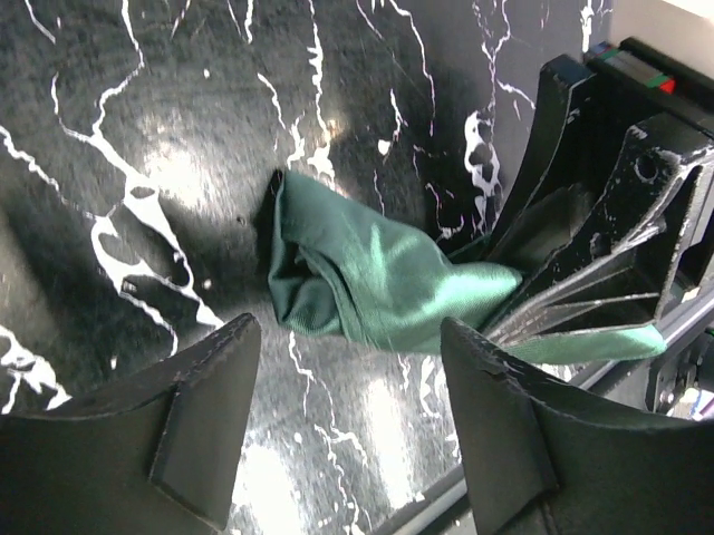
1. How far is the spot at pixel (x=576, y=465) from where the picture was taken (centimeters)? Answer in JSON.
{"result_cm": 6.2}
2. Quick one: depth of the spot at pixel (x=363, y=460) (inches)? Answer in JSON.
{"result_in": 8.6}
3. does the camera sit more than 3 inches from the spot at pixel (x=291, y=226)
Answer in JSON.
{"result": true}
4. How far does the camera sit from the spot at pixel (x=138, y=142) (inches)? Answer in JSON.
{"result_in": 5.3}
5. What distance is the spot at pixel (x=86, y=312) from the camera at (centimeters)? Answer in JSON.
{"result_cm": 13.6}
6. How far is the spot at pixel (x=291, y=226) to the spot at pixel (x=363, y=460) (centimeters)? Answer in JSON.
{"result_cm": 13.0}
